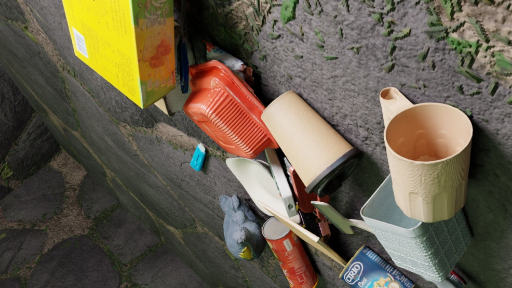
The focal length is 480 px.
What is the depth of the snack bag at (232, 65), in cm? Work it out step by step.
Edges: (206, 49), (253, 78)
Actual size across the view: about 8.4 cm
Apparent size = sqrt((253 - 206)^2 + (78 - 49)^2) = 55 px
Distance = focal length * actual size / apparent size = 480 * 8.4 / 55 = 73.3 cm
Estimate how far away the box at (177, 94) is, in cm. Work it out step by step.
Edges: (185, 26), (163, 113)
Actual size across the view: about 15.4 cm
Apparent size = sqrt((185 - 163)^2 + (113 - 26)^2) = 90 px
Distance = focal length * actual size / apparent size = 480 * 15.4 / 90 = 82.1 cm
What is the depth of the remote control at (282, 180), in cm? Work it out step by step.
Edges: (269, 148), (296, 222)
Actual size across the view: about 13.4 cm
Apparent size = sqrt((296 - 269)^2 + (222 - 148)^2) = 79 px
Distance = focal length * actual size / apparent size = 480 * 13.4 / 79 = 81.4 cm
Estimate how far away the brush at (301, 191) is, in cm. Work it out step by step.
Edges: (283, 159), (328, 200)
Actual size across the view: about 9.8 cm
Apparent size = sqrt((328 - 283)^2 + (200 - 159)^2) = 61 px
Distance = focal length * actual size / apparent size = 480 * 9.8 / 61 = 77.1 cm
